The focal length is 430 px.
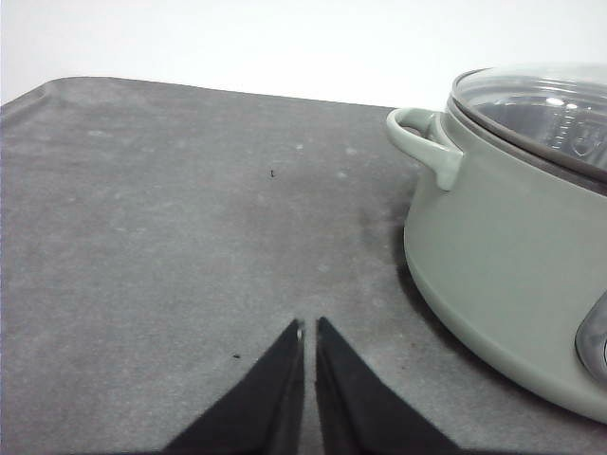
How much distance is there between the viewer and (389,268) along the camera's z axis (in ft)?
1.137

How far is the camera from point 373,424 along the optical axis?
0.064 m

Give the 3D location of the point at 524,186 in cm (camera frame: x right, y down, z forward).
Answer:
(9.8, -1.9, 20.3)

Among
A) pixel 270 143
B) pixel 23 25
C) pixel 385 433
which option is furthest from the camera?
pixel 23 25

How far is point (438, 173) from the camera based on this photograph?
24.6 cm

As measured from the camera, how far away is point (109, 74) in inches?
26.89

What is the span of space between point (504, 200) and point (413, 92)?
54.9cm

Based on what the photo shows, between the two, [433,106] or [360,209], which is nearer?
[360,209]

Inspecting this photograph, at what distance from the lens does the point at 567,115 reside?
1.133ft

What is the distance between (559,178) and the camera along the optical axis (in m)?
0.191

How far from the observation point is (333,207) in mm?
421

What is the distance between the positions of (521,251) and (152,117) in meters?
0.502

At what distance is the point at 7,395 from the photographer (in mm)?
220

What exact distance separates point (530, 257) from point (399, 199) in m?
0.246

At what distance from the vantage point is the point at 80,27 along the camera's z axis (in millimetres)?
644

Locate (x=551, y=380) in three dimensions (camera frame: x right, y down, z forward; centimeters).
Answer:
(12.1, 7.9, 22.1)

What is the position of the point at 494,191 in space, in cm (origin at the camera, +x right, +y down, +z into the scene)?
(9.0, -1.8, 21.8)

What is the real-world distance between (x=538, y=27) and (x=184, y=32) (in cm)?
53.5

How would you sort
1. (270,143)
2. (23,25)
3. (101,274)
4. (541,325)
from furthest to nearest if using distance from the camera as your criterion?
(23,25)
(270,143)
(101,274)
(541,325)

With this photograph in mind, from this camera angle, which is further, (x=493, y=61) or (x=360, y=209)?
(x=493, y=61)

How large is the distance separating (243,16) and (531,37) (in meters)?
0.440

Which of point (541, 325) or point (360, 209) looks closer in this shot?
point (541, 325)

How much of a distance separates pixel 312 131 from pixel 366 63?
18.1 centimetres
